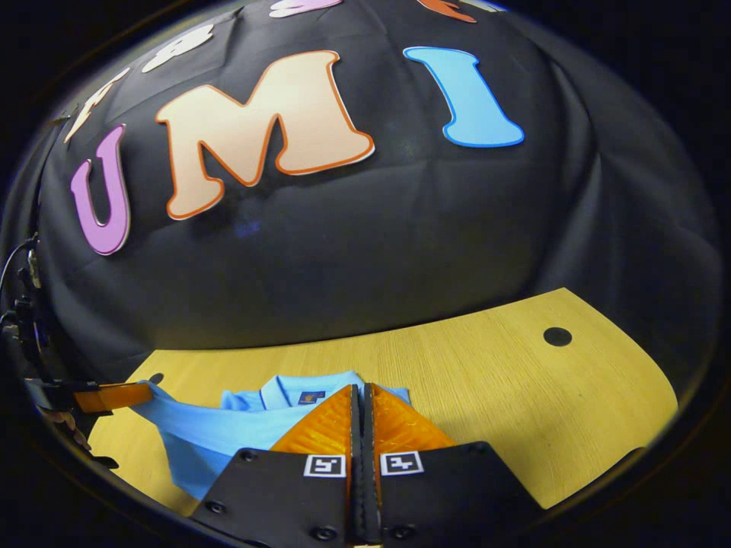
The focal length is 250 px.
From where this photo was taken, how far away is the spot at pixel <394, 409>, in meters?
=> roughly 0.102 meters
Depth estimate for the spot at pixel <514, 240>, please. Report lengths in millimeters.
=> roughly 399 millimeters
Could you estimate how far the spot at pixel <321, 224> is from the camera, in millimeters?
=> roughly 355 millimeters
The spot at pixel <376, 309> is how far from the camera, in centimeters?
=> roughly 43.0 centimeters
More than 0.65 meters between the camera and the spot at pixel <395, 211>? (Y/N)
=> N
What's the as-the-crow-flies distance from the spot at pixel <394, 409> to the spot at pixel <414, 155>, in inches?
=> roughly 14.3 inches
